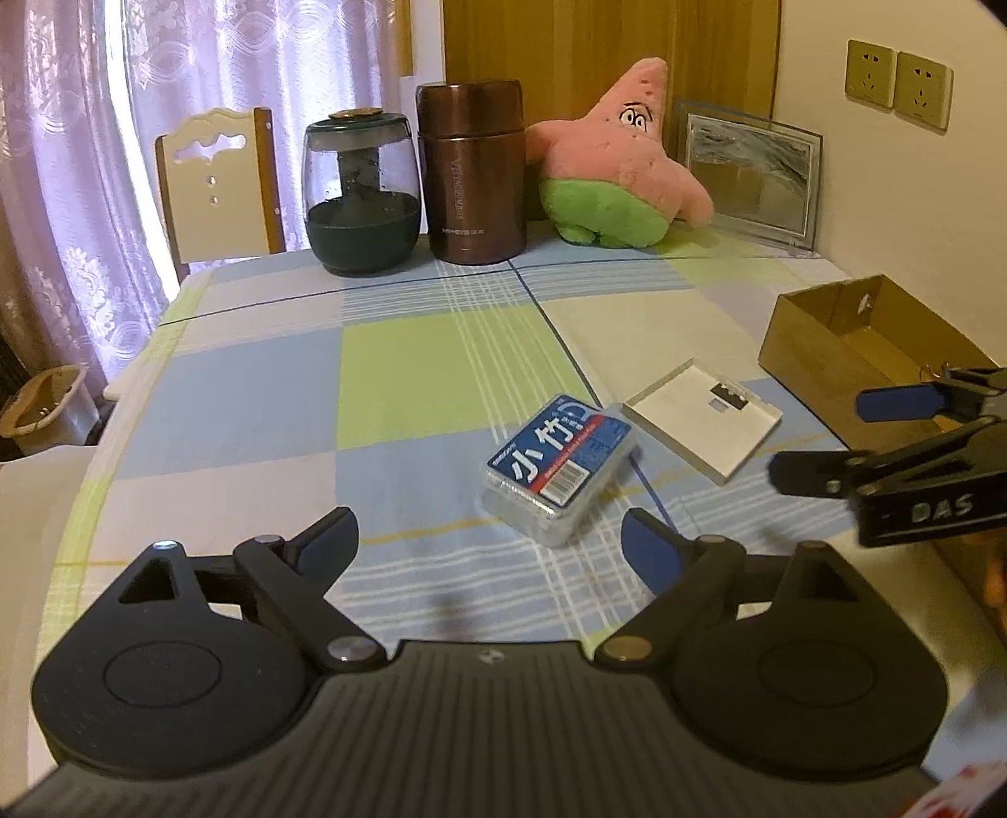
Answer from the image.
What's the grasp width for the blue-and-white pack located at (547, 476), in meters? 0.052 m
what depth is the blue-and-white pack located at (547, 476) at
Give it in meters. 0.226 m
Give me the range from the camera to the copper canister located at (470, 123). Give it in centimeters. 38.9 cm
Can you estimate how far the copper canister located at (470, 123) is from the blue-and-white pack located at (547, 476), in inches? 13.5 in
